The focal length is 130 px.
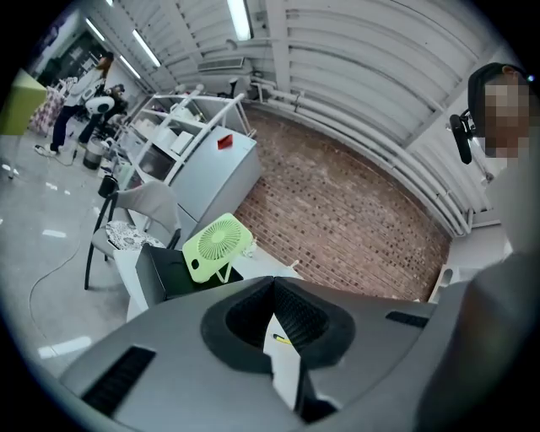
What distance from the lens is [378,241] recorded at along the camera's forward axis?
51.59 inches

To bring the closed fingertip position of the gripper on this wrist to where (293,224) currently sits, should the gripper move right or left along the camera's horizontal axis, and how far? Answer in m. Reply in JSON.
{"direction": "right", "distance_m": 0.243}

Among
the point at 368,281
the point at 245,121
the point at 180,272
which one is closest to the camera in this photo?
the point at 180,272

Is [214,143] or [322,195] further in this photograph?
[322,195]

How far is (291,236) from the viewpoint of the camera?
1.455 metres

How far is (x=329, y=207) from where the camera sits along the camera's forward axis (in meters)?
1.462

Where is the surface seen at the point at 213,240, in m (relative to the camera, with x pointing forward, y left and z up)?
(0.291, 0.143, -0.064)

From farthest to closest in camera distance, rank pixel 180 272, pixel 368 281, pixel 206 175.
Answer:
1. pixel 368 281
2. pixel 206 175
3. pixel 180 272

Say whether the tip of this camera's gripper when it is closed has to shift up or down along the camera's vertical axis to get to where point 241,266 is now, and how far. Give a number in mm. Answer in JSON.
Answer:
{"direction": "down", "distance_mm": 216}

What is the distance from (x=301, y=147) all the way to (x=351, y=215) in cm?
112.8

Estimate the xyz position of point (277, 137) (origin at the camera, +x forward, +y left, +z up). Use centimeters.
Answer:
(171.3, -8.0, 112.8)

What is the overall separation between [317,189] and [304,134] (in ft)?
2.922

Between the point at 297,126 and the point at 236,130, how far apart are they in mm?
923

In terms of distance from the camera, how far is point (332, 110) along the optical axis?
3.993 ft

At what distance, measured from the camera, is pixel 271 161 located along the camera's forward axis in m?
1.651

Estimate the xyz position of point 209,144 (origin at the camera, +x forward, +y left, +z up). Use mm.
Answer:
(1071, 598, 674)

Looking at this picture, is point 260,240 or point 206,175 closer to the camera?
point 206,175

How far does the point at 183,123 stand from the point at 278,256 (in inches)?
80.24

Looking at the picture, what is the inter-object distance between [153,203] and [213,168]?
56.9cm

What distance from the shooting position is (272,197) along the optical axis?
1562mm

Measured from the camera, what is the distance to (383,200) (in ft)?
4.549

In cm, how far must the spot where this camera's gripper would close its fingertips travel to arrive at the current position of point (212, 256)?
20.9

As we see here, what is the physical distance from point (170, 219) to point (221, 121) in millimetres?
1149

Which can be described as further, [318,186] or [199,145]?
[318,186]

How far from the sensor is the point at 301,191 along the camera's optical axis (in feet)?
5.025

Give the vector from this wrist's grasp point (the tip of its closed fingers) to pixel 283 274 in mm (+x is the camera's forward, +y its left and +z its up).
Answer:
(385, -42, -195)

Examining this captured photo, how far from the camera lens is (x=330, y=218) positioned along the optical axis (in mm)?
1438
